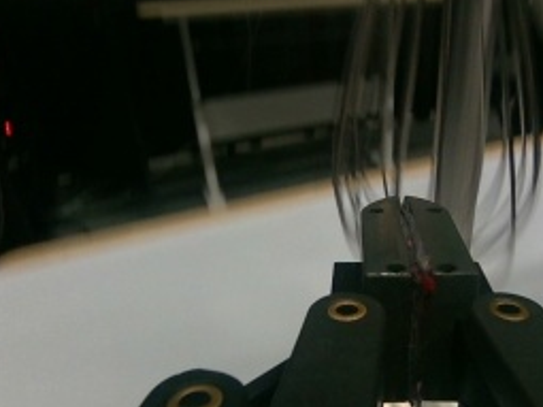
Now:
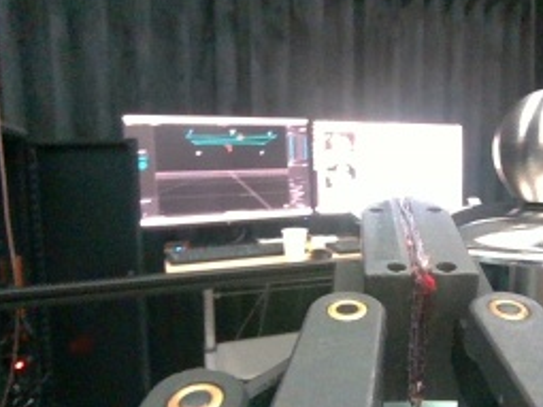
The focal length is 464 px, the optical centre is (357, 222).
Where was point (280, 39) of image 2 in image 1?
out of view
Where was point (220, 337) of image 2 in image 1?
[205, 90]
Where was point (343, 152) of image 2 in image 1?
out of view
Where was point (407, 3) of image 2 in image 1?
out of view
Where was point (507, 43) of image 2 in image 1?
out of view
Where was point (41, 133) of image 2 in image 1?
out of view
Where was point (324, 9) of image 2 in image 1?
out of view
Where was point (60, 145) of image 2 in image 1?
out of view
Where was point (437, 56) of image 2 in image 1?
out of view
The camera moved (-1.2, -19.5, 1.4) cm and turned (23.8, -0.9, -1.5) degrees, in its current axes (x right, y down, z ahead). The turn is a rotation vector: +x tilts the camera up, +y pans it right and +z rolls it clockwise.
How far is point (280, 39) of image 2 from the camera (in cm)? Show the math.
In image 1: out of view, so can't triangulate
Depth by eye: about 195.5 cm
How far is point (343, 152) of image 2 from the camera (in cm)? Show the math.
In image 1: out of view, so can't triangulate
Depth by eye: about 168.2 cm
